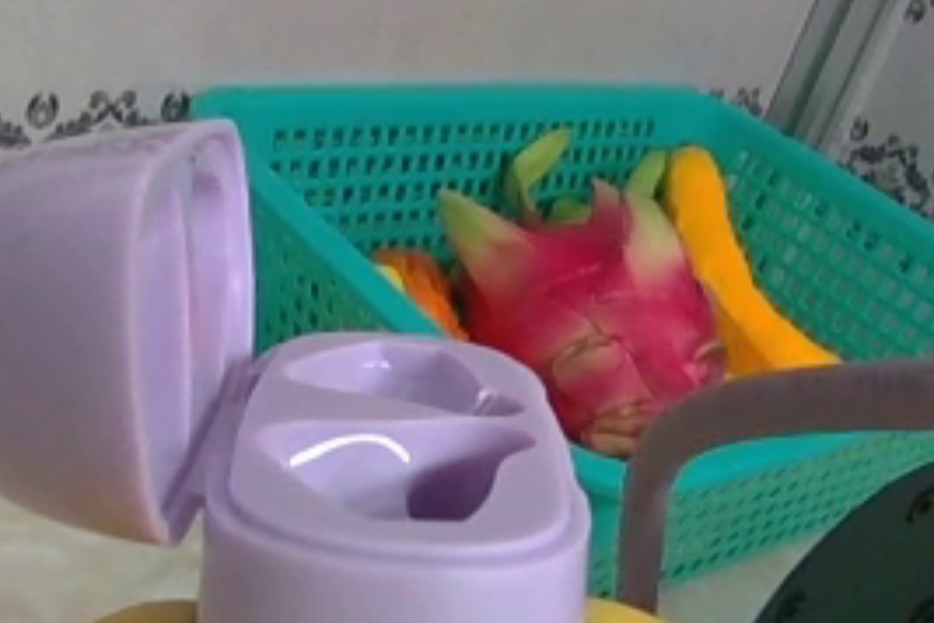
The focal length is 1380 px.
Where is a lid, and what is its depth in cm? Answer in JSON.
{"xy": [82, 285], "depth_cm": 8.0}
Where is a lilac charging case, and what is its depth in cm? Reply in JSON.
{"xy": [64, 414], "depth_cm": 8.1}
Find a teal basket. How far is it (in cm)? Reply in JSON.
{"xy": [355, 162], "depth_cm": 61.9}
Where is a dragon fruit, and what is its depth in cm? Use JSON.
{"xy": [592, 299], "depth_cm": 53.4}
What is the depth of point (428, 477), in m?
0.080
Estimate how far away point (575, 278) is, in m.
0.542
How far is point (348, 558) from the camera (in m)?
0.065
